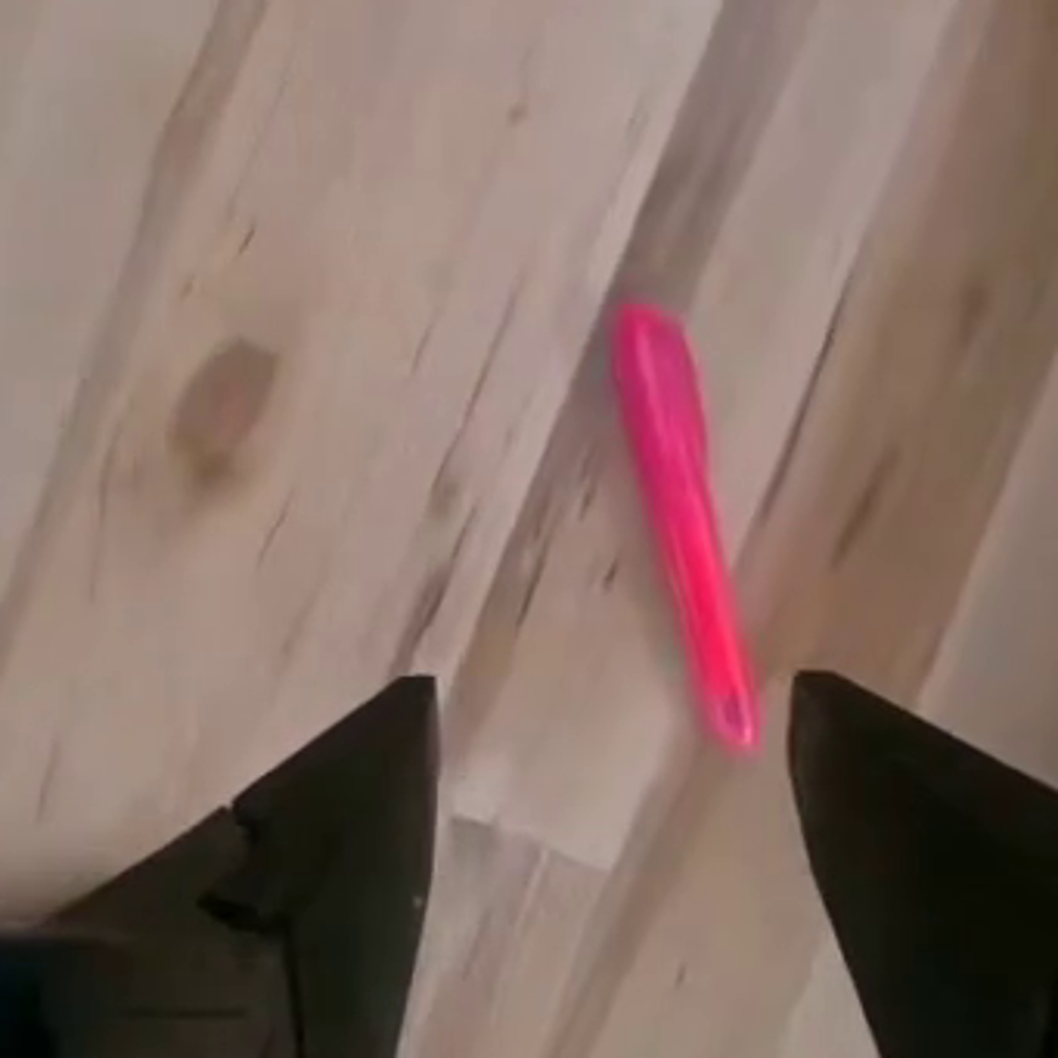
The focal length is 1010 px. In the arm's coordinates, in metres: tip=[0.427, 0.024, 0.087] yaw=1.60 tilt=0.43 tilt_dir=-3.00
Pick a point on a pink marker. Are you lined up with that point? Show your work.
Pink marker: at (684, 566)
Where the gripper would land: (611, 666)
Gap right in the image ≈ 0.015 m
Gap up in the image ≈ 0.020 m
Image right, in the arm's axes = (cos(yaw), sin(yaw)) = (cos(1.60), sin(1.60)) = (-0.029, 1.000)
Image up, in the arm's axes = (-sin(yaw), cos(yaw)) = (-1.000, -0.029)
Move = gap right × image right + gap up × image up = 0.015 × (-0.029, 1.000) + 0.020 × (-1.000, -0.029) = (-0.020, 0.014) m
Target = tip + move = (0.427, 0.024) + (-0.020, 0.014) = (0.407, 0.038) m
Length of the move = √((-0.020)² + 0.014²) = 0.024 m
Lined up (within 0.02 m)? 0.024 ≥ 0.02, so no
